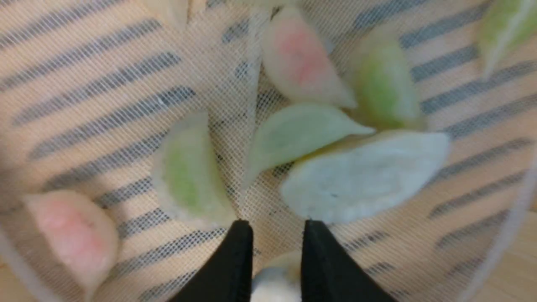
If y grows downward from the top of the photo, does the pink dumpling at x=300, y=59 have a smaller y than the green dumpling at x=188, y=171?
yes
If the photo were rotated 90 degrees clockwise, which would be further right: the whitish dumpling at x=365, y=175 or the pink dumpling at x=300, y=59?
the pink dumpling
An arm moving in from the image's left side grabs the first object it reaches horizontally. Which is it, the pale dumpling at x=275, y=283 or the green dumpling at x=188, y=171?
the green dumpling
To push the pale dumpling at x=275, y=283 closer to the whitish dumpling at x=365, y=175, which way in the camera image should the gripper shove it, left or right?
right
Shifting the green dumpling at x=188, y=171 which way, right or left in the camera view, would widen the horizontal gap between it and the whitish dumpling at x=365, y=175?
left
